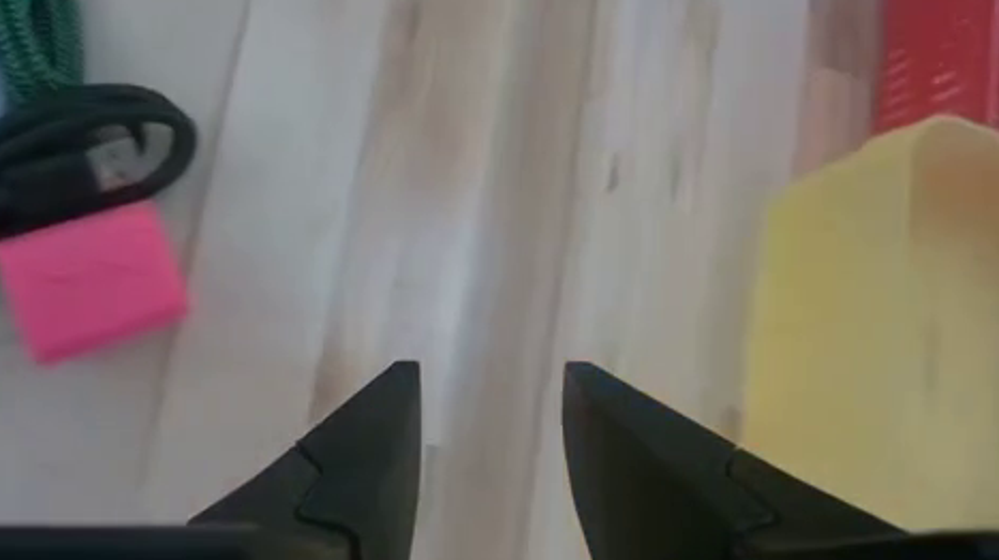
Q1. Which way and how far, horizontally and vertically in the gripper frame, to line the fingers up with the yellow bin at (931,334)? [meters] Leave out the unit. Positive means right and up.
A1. +0.205, -0.075

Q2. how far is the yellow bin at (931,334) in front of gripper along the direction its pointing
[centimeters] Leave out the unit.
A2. 17.1

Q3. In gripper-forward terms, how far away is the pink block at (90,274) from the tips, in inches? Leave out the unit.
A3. 2.6

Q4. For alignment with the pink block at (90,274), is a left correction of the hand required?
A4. yes

